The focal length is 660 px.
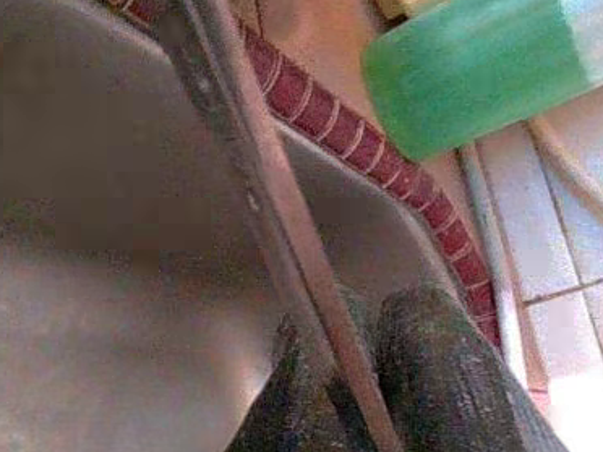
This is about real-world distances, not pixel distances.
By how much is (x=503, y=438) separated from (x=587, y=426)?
356 mm

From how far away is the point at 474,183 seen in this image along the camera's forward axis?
0.37m

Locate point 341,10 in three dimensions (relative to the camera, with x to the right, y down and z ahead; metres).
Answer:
(0.017, -0.092, 0.285)

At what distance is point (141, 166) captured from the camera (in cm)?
23.2

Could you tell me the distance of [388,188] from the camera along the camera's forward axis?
0.30 metres

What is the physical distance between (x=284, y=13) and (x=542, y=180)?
0.812 ft

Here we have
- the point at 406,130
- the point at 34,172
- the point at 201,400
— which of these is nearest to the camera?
the point at 34,172

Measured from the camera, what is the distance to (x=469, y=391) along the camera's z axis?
2.53 inches

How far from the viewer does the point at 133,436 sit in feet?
1.01

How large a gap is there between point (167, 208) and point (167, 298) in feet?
0.25

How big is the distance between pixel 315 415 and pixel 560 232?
37.8 centimetres

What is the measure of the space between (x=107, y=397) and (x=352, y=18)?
0.673ft

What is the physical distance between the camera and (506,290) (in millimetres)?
340

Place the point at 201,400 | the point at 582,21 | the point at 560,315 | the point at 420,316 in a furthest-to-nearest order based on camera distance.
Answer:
the point at 560,315 → the point at 201,400 → the point at 582,21 → the point at 420,316

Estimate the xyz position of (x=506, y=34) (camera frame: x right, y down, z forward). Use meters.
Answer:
(0.080, -0.074, 0.258)

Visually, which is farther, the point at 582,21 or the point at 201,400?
the point at 201,400

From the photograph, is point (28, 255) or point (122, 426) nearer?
point (28, 255)

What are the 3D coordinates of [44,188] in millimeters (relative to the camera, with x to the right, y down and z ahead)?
(-89, -13, 228)

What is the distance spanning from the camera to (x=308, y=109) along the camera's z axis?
0.24 metres

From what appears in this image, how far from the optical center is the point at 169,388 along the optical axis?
33.3cm

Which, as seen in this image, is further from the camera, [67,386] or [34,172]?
[67,386]

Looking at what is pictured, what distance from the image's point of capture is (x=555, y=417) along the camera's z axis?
14.84 inches

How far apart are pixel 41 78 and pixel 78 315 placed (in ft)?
0.46
